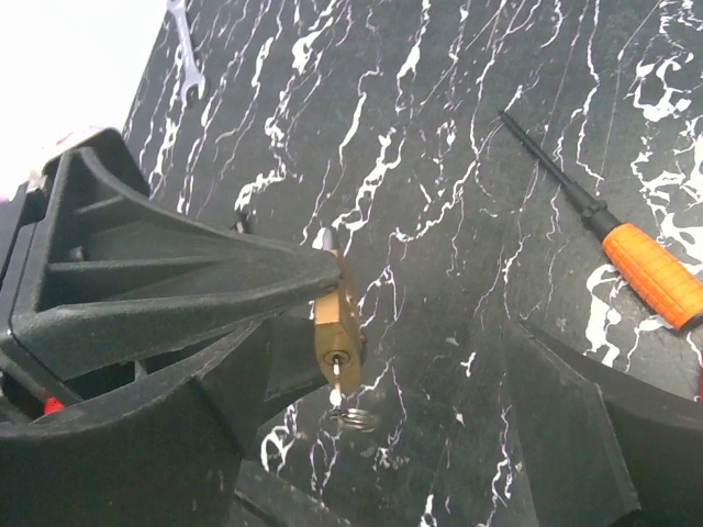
Figure out the distance from the fingertips to the padlock seen at [337, 329].
0.6 in.
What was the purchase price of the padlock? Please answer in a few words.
The photo cannot show that.
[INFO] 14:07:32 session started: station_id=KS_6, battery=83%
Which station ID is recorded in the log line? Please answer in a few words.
The station ID is KS_6.
The gripper needs to line up with the thin black rod seen at [549, 166]; what side-to-side move does that take?
Right: 4.3 in.
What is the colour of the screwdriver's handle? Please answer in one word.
Orange
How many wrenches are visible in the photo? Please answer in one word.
One
